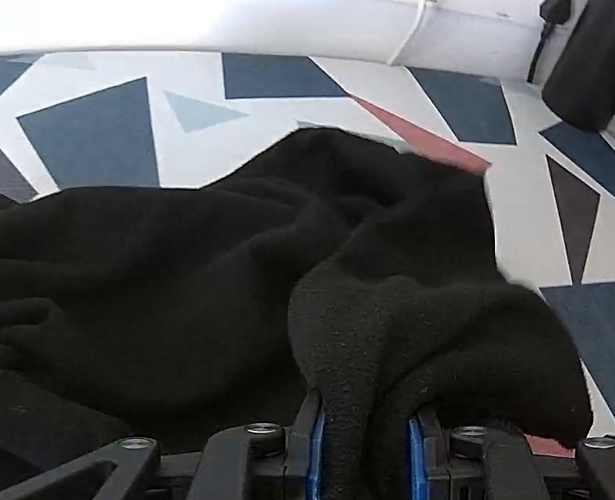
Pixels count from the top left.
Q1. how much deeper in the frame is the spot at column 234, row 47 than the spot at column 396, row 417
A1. That's about 14.9 inches.

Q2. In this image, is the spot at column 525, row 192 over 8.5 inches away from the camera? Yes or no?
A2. yes

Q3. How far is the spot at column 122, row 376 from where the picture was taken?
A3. The depth is 8.5 inches.

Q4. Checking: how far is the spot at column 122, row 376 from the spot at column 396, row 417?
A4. Estimated: 5.1 inches.

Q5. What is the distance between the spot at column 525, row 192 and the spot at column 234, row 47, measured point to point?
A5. The distance is about 11.2 inches.

